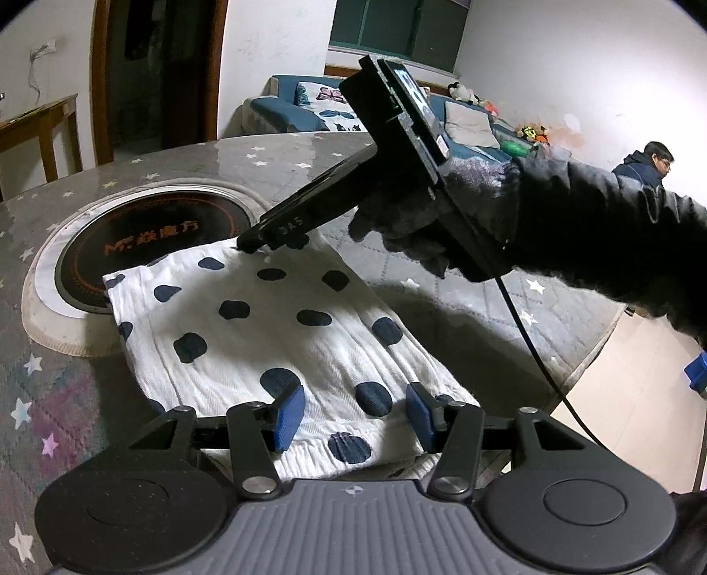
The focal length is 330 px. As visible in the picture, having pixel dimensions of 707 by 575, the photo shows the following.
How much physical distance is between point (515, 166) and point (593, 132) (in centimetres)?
317.9

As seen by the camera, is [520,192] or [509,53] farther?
[509,53]

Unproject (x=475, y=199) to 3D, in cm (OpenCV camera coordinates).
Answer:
(8.2, -7.6, 20.7)

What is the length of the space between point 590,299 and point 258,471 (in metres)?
0.453

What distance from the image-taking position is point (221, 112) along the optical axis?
70.62 inches

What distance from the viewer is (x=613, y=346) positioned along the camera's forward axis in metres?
1.622

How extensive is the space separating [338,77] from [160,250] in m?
2.506

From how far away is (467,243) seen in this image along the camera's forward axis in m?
0.226

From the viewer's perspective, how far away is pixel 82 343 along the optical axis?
0.618 feet

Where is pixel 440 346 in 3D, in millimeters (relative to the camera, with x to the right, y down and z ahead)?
(67, 29, 253)

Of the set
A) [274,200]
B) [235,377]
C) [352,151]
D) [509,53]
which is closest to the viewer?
[235,377]

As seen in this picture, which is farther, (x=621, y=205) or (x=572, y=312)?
(x=572, y=312)

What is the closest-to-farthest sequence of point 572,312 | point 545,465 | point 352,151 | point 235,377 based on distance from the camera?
point 545,465
point 235,377
point 572,312
point 352,151

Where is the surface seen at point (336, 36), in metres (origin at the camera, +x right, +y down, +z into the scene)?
(-0.170, -2.540, 2.275)

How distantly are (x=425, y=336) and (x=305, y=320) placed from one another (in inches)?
4.20

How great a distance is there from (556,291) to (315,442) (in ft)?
1.147

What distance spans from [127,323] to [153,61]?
3.767 meters

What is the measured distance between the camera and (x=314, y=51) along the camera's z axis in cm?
178.4

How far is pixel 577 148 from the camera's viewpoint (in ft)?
7.485

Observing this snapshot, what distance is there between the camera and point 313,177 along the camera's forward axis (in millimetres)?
462

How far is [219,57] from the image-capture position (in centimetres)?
149.5

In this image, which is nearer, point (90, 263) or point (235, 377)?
point (235, 377)

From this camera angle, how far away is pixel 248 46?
5.050 ft
